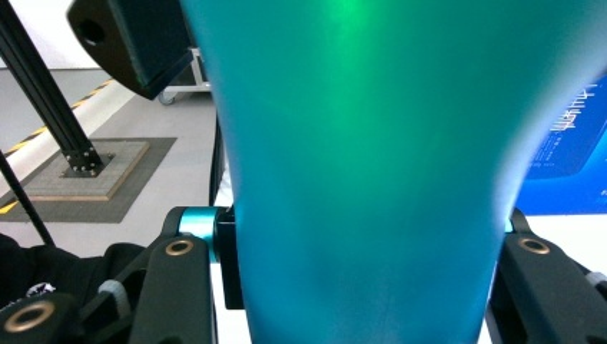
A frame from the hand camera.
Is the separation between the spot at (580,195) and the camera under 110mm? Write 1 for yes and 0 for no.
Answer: 0
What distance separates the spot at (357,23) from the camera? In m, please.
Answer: 0.037m
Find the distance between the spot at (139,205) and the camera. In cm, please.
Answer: 128.3cm
